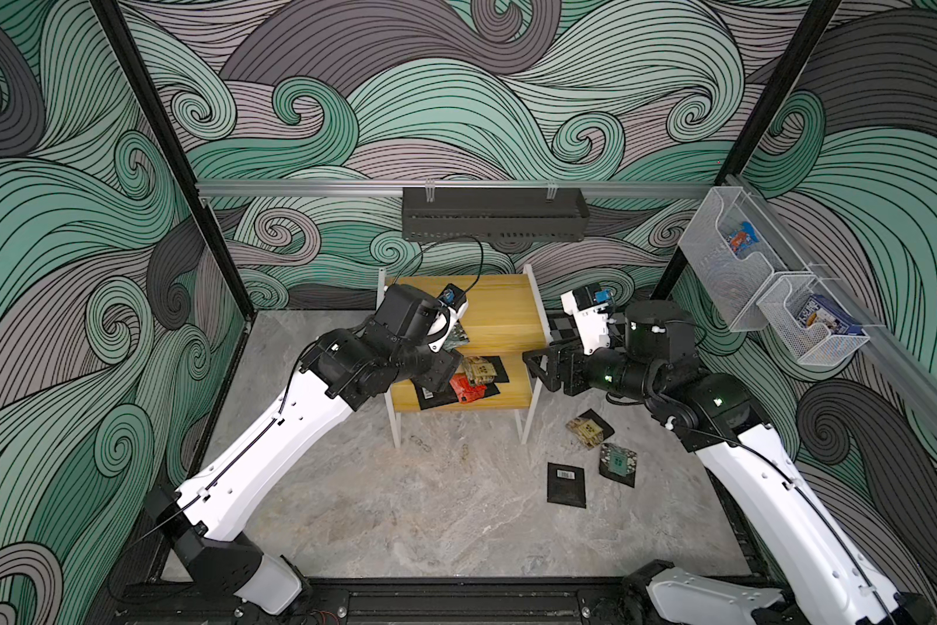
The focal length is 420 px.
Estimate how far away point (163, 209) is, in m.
0.895
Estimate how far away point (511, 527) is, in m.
0.850
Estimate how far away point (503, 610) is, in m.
0.765
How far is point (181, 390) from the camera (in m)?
0.954
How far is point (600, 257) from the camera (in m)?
1.137
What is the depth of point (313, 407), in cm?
43.5
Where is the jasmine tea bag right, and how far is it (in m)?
(618, 464), 0.929 m
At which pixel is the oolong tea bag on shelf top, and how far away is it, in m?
(586, 432), 0.976 m
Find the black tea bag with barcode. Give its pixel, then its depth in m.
(566, 484), 0.905 m
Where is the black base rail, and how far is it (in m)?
(458, 608), 0.759 m
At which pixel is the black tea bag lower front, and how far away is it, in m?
(450, 395), 0.852 m
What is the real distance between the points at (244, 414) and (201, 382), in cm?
13.6
